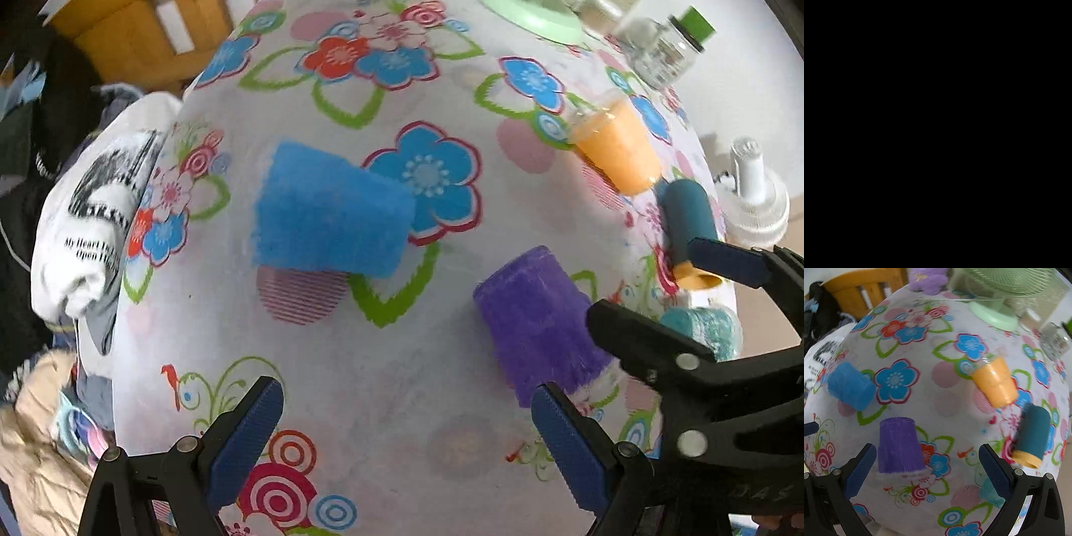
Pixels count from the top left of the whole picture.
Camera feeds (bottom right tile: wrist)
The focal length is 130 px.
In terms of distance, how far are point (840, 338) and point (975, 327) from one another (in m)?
0.532

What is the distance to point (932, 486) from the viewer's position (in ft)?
0.586

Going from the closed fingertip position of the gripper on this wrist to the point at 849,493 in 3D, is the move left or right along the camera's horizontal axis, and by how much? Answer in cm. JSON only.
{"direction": "left", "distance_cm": 4.6}

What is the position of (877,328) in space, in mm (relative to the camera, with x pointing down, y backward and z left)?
(-195, -260, 151)

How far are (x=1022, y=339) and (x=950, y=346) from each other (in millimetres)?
244

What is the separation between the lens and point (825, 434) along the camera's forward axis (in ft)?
0.598

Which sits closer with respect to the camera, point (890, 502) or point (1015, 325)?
point (890, 502)

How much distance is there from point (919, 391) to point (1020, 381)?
0.737 feet

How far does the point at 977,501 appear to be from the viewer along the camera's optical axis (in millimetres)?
174

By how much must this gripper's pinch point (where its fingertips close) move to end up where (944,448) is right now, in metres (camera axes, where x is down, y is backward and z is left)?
(0.033, -0.071, -0.022)

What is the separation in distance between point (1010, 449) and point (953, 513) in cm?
16.0

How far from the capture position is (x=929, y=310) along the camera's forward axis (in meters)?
0.286

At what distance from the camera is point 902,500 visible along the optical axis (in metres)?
0.166

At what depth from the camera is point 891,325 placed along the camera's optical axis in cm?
26.3

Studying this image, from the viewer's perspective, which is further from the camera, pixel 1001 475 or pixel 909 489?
pixel 909 489

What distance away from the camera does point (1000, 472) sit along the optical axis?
0.072 meters

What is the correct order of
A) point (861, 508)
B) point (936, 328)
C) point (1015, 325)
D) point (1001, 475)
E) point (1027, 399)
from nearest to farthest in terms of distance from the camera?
1. point (1001, 475)
2. point (861, 508)
3. point (1027, 399)
4. point (936, 328)
5. point (1015, 325)

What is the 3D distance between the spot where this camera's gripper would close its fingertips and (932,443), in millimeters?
76

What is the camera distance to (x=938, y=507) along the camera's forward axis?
0.167m

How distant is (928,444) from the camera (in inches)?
7.78

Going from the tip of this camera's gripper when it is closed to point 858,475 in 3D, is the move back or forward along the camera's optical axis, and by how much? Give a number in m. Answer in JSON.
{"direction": "back", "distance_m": 0.059}

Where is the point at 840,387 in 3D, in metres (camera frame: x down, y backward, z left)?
(-0.025, -0.152, 0.148)

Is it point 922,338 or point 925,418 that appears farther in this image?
point 922,338

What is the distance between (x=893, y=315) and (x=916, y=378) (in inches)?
8.55

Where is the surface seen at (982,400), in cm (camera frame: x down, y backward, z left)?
(-0.2, -22.4, -8.2)

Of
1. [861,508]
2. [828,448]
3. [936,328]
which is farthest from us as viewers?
[936,328]

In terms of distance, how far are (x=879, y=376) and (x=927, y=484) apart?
0.216 meters
